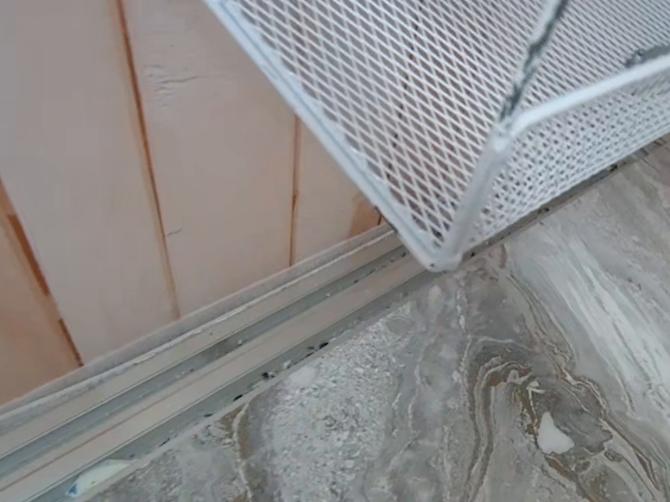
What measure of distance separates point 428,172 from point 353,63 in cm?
4.6

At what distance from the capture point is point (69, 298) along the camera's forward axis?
0.297 m

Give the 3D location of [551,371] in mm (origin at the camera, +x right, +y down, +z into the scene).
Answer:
(115, 60, 291)

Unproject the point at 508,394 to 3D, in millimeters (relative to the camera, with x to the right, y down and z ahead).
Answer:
(87, 68, 280)

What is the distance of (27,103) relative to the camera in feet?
0.772

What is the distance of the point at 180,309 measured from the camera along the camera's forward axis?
34.2 centimetres

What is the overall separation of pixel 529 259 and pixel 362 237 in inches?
4.24

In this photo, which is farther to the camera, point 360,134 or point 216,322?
point 216,322

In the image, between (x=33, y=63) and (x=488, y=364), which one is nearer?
(x=33, y=63)

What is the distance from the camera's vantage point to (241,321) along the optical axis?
1.080ft

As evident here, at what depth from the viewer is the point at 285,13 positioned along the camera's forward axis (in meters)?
0.205

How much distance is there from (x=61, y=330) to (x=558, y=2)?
10.69 inches

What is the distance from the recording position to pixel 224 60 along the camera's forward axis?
265mm

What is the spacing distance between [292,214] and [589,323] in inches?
7.01

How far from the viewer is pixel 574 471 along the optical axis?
0.255 m

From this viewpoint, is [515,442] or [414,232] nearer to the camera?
[414,232]

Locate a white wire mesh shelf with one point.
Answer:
(490,48)

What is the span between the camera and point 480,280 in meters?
0.327
